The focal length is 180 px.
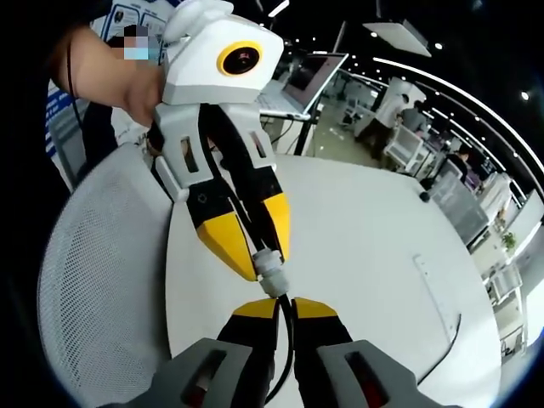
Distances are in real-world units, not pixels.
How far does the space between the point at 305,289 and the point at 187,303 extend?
0.19 m

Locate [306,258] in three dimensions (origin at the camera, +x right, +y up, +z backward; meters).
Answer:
(0.050, -0.087, -0.322)

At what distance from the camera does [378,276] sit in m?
0.33

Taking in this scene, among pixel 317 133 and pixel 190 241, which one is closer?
pixel 190 241

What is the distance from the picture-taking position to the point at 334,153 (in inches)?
101.89

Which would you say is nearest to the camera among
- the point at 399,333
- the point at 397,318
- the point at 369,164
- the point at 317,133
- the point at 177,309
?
the point at 177,309

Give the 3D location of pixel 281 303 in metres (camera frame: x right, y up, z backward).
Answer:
(0.002, -0.061, -0.110)

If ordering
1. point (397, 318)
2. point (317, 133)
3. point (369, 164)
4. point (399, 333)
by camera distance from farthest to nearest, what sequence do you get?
point (317, 133) → point (369, 164) → point (397, 318) → point (399, 333)

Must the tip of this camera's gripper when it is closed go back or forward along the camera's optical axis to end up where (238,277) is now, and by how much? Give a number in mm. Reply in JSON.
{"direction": "forward", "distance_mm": 140}

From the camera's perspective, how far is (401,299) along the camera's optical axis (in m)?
0.29

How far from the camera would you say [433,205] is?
70.2 cm

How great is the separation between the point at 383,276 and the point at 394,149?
2.51 metres

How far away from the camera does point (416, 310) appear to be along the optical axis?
0.895 feet

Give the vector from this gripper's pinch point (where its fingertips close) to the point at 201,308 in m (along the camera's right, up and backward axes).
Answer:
(-0.115, -0.077, -0.089)

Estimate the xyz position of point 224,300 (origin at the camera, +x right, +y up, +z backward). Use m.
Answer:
(-0.080, -0.131, -0.234)

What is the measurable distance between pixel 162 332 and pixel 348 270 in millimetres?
345

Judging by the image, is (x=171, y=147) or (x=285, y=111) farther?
(x=285, y=111)

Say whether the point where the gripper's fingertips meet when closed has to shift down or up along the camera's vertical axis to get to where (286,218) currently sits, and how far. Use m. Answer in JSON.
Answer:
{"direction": "up", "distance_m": 0.057}

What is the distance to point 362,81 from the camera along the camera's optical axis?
357.7 cm

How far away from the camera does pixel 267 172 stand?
0.12 meters

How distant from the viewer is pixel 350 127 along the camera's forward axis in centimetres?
376.3

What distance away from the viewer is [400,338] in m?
0.22

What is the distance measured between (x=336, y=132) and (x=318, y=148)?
1.38 meters

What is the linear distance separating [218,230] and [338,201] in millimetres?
423

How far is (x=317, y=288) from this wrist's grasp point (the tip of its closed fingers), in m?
0.18

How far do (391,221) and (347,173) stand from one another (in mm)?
233

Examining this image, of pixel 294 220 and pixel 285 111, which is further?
pixel 285 111
